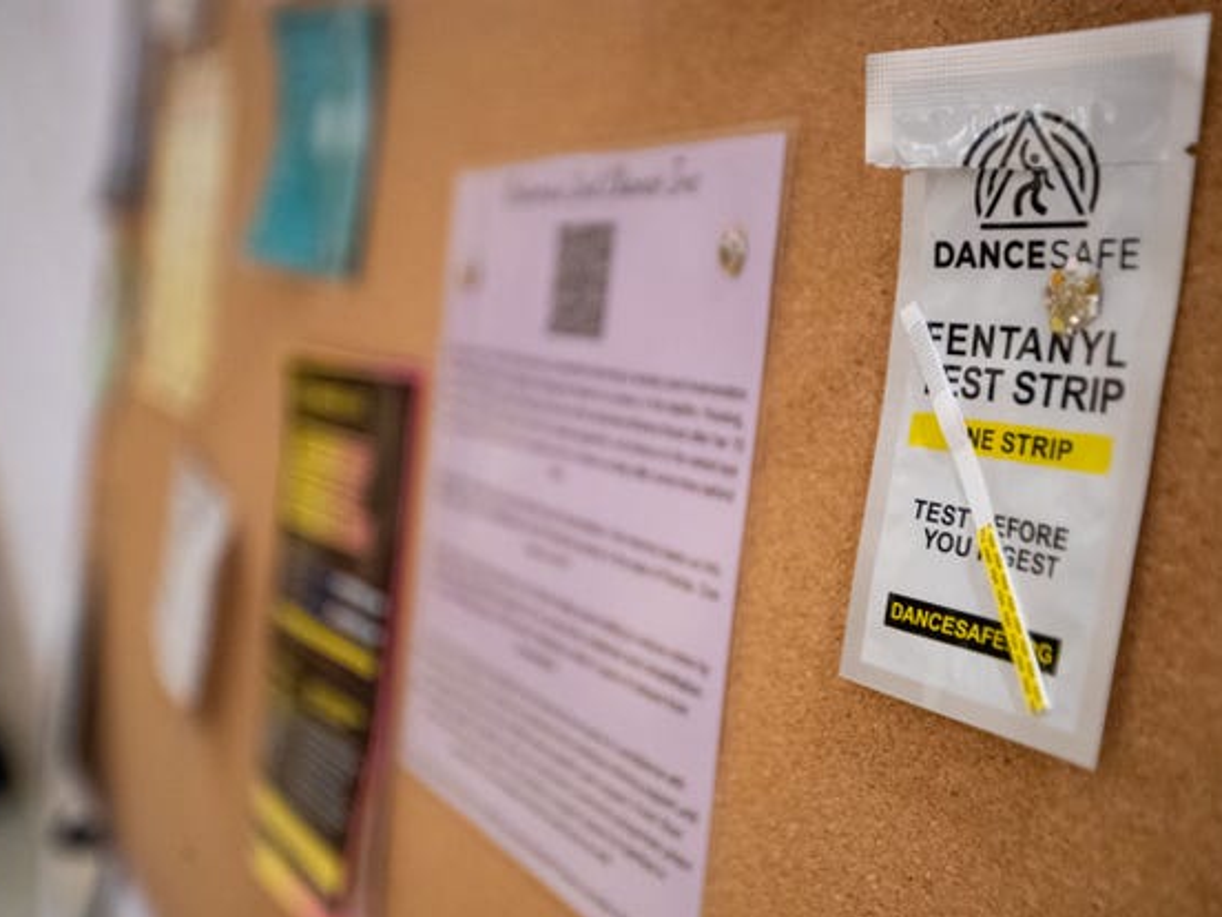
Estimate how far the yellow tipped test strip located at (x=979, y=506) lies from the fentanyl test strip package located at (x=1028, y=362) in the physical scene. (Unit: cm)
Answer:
3.0 centimeters
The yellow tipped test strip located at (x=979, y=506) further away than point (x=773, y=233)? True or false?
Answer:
false
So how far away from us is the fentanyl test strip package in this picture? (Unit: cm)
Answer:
19.5 centimeters
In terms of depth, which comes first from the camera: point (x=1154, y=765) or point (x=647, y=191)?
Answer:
point (x=1154, y=765)
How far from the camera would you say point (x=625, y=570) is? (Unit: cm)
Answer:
28.2 centimeters
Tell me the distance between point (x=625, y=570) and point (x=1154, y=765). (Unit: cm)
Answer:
14.2 centimeters
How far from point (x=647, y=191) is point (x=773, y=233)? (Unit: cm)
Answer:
4.9 centimeters
